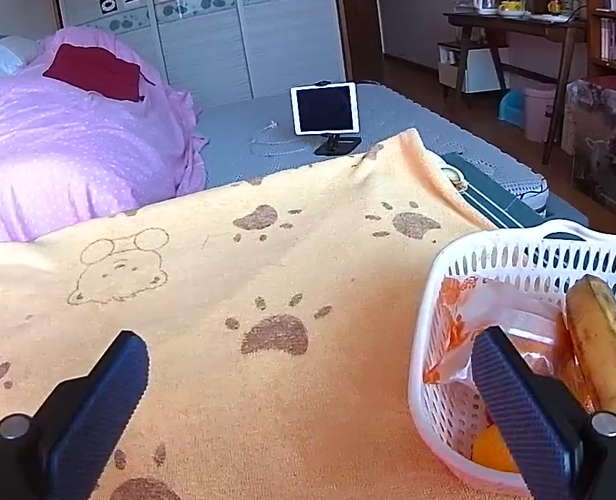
| depth of the surface at (x=91, y=238) | 0.44 m |
| the surface at (x=394, y=366) z-depth | 0.27 m |
| sensor-to-surface at (x=230, y=116) distance | 2.20 m |
